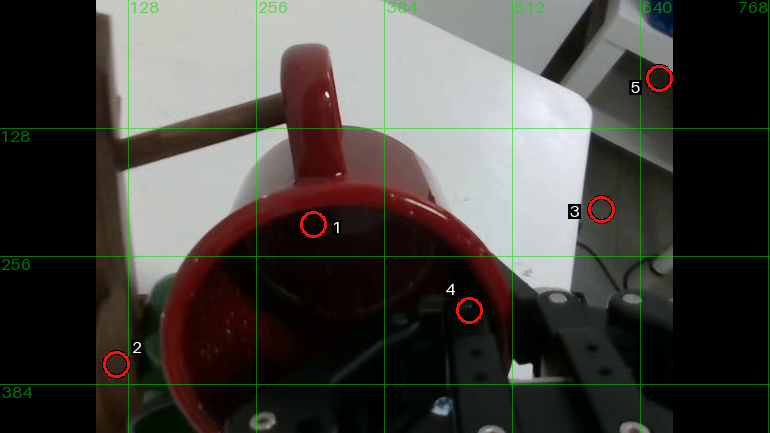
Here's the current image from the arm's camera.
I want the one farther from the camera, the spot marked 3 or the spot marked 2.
spot marked 3
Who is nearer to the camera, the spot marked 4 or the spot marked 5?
spot marked 4
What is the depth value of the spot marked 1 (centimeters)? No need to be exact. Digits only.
21
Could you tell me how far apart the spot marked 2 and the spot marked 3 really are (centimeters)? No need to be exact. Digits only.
133
